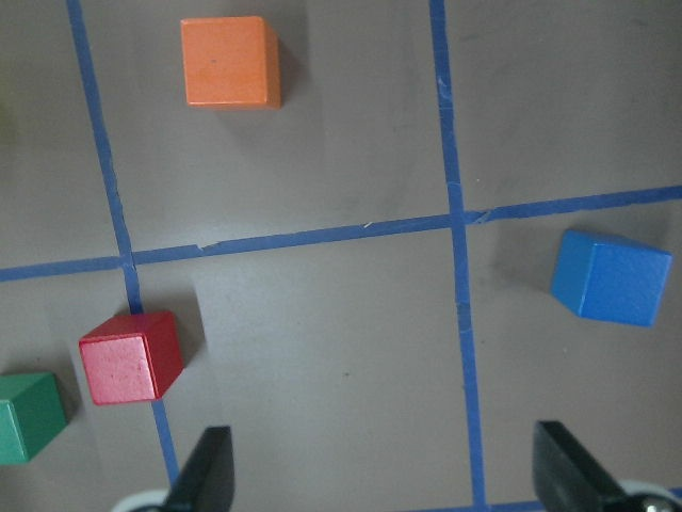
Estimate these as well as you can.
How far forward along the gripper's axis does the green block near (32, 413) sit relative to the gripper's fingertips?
About 19.7cm, forward only.
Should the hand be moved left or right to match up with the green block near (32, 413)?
Should be left.
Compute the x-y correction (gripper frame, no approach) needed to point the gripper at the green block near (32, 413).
Shift 24.3cm left and 8.1cm down.
